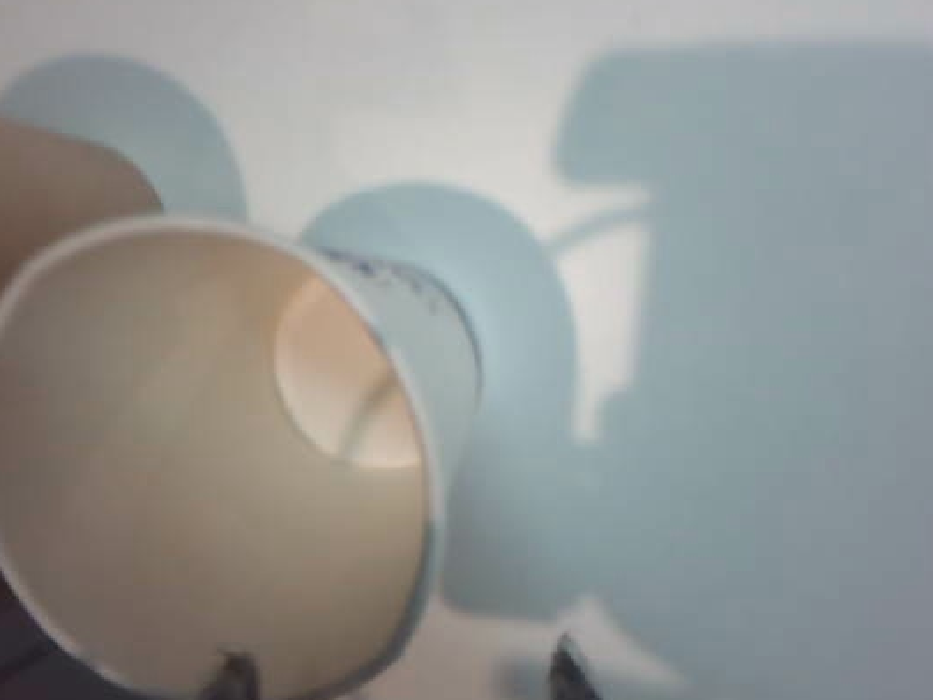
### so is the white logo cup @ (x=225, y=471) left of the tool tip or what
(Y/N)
Y

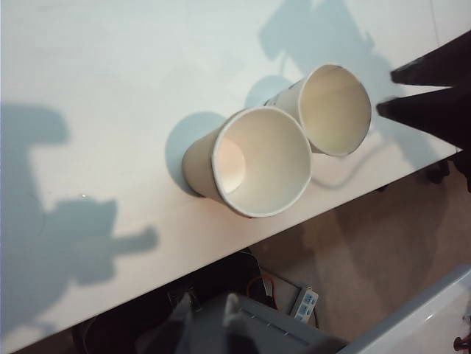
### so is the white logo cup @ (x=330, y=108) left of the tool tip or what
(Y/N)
N

